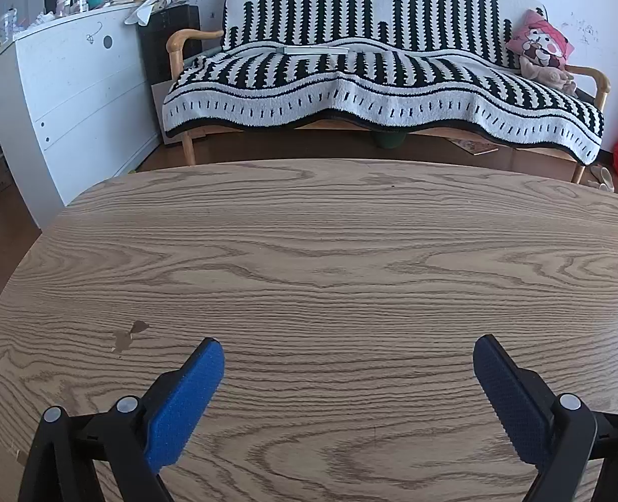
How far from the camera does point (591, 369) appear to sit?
0.557 ft

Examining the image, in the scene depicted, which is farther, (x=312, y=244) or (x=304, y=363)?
(x=312, y=244)

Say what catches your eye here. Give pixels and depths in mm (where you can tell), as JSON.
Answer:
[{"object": "wooden sofa", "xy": [374, 73], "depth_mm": 817}, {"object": "small brown stain", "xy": [128, 335], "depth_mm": 239}, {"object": "pink cushion", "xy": [539, 44], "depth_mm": 848}, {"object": "wooden oval table", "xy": [344, 248], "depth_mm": 300}, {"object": "white cabinet", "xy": [68, 93]}]

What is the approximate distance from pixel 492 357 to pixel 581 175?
1.406m

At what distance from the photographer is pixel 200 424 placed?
0.185 metres

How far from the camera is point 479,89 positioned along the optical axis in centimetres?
76.3

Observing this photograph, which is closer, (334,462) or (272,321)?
(334,462)

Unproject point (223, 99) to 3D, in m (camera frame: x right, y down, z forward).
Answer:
(-0.293, -0.493, 0.900)

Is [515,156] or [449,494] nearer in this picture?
[449,494]

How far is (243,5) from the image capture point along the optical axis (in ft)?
3.623

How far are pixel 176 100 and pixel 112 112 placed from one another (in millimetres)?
547

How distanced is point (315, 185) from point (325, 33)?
1159 mm

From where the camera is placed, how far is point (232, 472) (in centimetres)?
16.0

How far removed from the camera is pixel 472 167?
404 mm

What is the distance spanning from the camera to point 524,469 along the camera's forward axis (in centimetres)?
13.3

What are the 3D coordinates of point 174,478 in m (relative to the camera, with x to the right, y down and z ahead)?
(-0.098, 0.154, 0.154)

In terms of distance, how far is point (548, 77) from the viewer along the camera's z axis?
2.758ft

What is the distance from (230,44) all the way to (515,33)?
4.460 ft
